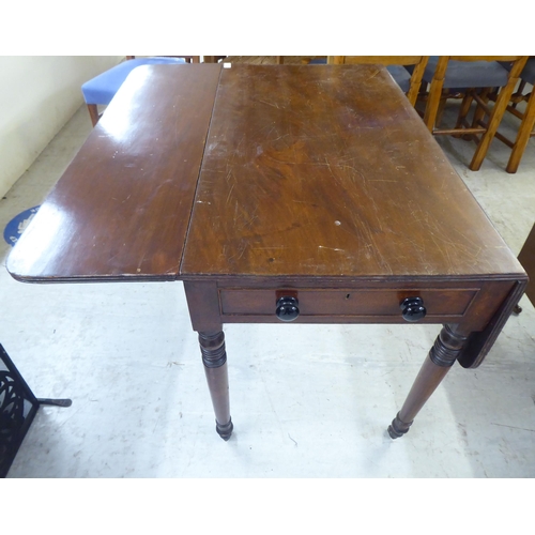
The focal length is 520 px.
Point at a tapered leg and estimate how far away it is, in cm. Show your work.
Pixel: (428, 378)
Edge pixels: (393, 438), (455, 332)
Apparent size = sqrt((455 - 393)^2 + (438 - 332)^2) = 123 px
Real size ≈ 24.7 cm
Depth = focal length * real size / apparent size = 520 * 24.7 / 123 = 104.4 cm
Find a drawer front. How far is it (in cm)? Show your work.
Pixel: (348, 303)
Edge pixels: (219, 303), (474, 296)
Apparent size = sqrt((474 - 219)^2 + (303 - 296)^2) = 255 px
Real size ≈ 45.0 cm
Depth = focal length * real size / apparent size = 520 * 45.0 / 255 = 91.8 cm
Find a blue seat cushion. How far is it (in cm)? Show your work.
Pixel: (117, 78)
Edge pixels: (83, 95), (182, 58)
Apparent size = sqrt((182 - 83)^2 + (95 - 58)^2) = 106 px
Real size ≈ 39.8 cm
Depth = focal length * real size / apparent size = 520 * 39.8 / 106 = 195.2 cm
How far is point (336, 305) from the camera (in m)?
0.930
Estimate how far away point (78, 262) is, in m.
0.864
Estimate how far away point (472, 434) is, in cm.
128.9
